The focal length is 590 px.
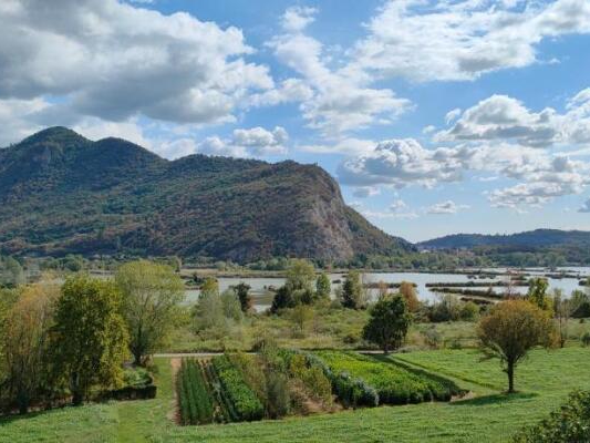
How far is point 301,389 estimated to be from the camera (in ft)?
131

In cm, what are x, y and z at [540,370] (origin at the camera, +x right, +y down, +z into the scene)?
(1997, 1211, 4699)

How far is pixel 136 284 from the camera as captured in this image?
5237cm

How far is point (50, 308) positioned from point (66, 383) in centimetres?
514

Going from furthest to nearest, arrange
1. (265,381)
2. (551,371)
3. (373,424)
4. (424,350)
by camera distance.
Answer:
1. (424,350)
2. (551,371)
3. (265,381)
4. (373,424)

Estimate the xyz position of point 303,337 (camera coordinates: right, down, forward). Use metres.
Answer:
(1.11, 14.27, 72.19)

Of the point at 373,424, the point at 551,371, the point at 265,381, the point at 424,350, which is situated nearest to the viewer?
the point at 373,424

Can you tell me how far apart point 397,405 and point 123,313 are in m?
24.6

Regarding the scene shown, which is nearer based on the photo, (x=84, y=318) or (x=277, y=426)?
(x=277, y=426)

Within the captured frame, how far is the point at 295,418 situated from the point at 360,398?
19.1 feet

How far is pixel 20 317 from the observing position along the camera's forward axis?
3835 centimetres

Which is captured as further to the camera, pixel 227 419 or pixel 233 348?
pixel 233 348

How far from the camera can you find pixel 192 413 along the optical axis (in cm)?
3505

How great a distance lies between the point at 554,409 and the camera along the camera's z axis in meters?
31.9

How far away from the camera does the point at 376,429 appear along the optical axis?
2954 centimetres

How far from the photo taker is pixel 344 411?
37011 mm

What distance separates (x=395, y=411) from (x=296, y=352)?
17916 mm

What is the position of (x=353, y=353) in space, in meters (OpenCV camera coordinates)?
(5.61, 12.63, 55.72)

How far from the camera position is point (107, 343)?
39.1 m

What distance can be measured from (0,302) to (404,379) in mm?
27588

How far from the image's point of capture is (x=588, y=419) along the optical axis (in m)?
12.1

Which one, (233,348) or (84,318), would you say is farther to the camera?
(233,348)

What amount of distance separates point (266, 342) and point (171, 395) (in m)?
7.38
